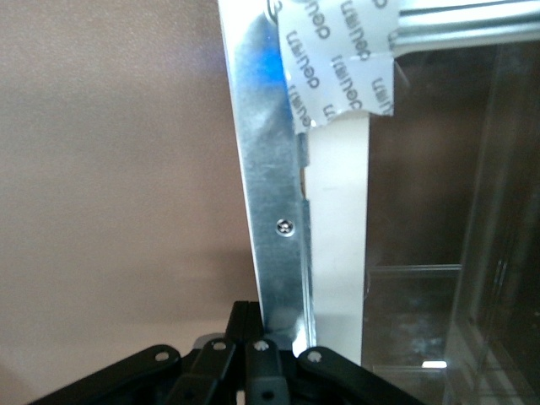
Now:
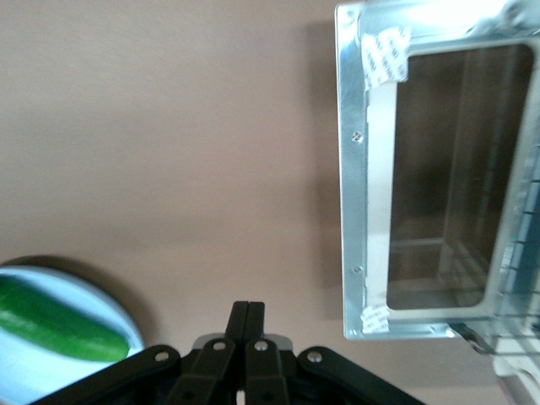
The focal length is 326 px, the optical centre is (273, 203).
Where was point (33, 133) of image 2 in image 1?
out of view
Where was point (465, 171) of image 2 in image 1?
[502, 266]
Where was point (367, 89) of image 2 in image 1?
[301, 131]
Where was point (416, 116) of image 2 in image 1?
[416, 171]
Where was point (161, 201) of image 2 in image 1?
out of view
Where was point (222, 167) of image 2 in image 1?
[78, 245]
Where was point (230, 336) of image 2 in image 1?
on the gripper
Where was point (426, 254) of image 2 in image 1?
[428, 382]
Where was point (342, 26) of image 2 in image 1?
out of view
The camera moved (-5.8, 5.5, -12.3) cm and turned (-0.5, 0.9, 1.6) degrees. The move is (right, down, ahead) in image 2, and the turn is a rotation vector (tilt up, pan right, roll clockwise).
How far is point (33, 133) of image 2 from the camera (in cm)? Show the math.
In image 1: out of view, so can't triangulate
Estimated depth ≈ 28.0 cm
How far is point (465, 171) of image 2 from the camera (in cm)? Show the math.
In image 1: (502, 266)
Lens distortion: small
Corrected for the turn = (502, 266) rotated by (0.5, -0.9, -1.6) degrees = (496, 256)
Shift in y = 256 − 171 = 85 px
Pixels from centre = 256 − 203 = 53 px
Depth = (focal length × move down − pixels from centre × move ahead) / shift = (326 × 5.5 − 53 × (-12.3)) / 85 = (1793 − (-651.9)) / 85 = 2444.9 / 85 = 28.8 cm
